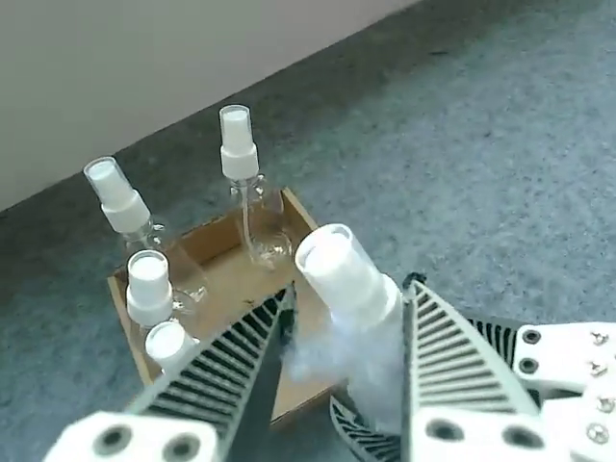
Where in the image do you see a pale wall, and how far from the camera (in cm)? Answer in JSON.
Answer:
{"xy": [115, 68], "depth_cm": 40.2}

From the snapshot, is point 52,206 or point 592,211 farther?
point 52,206

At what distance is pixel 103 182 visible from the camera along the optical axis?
0.771 ft

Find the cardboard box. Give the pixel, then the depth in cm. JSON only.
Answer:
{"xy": [226, 265], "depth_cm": 36.2}

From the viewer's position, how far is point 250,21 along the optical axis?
0.447m

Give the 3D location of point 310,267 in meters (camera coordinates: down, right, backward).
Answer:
(0.010, 0.001, -0.122)

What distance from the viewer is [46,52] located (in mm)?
361

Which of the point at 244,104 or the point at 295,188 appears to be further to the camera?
the point at 244,104

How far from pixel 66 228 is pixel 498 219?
0.383m

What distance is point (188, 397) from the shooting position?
0.291ft

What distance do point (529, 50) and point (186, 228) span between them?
41.5 centimetres

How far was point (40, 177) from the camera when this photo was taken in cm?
42.6

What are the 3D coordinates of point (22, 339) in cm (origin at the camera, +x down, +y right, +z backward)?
(8.5, -22.5, -34.4)

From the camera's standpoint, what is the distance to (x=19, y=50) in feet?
1.143

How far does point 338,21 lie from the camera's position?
0.510 meters

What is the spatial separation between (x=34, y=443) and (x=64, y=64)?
0.984 feet

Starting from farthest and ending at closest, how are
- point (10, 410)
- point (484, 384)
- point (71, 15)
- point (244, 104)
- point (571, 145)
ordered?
1. point (244, 104)
2. point (571, 145)
3. point (71, 15)
4. point (10, 410)
5. point (484, 384)

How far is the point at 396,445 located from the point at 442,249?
0.232m

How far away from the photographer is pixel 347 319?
0.123 m
